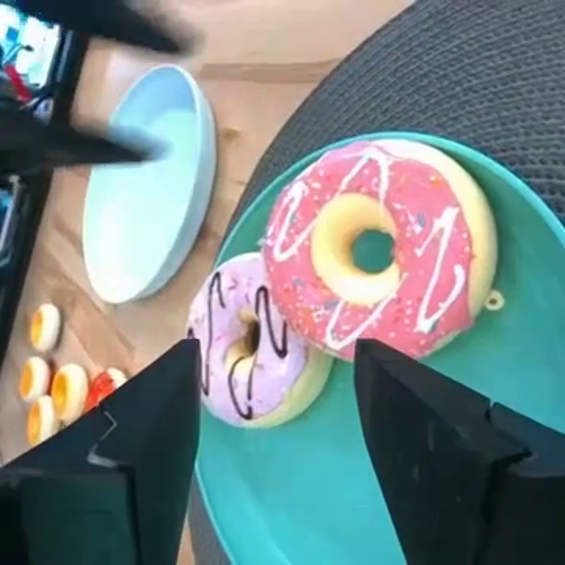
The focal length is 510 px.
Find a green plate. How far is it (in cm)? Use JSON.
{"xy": [289, 484], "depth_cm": 23.7}
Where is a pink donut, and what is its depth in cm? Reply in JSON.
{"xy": [386, 185], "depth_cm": 17.5}
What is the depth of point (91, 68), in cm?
58.8
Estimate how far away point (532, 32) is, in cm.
18.7
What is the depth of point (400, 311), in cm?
17.2
